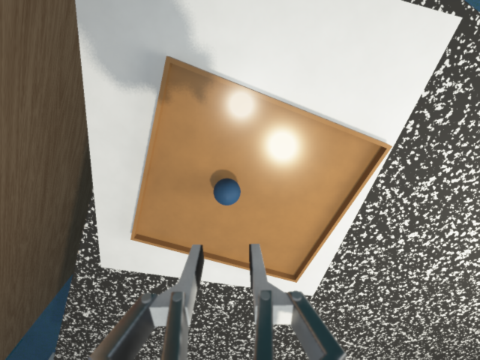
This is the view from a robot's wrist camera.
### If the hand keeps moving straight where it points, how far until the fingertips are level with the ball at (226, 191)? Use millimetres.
159 mm

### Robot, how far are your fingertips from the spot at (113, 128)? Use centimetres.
25.9 cm

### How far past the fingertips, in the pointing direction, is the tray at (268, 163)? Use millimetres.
196 mm

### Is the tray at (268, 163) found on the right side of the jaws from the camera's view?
Yep

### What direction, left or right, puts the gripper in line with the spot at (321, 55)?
Right

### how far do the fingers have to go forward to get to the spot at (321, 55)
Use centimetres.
19.4 cm

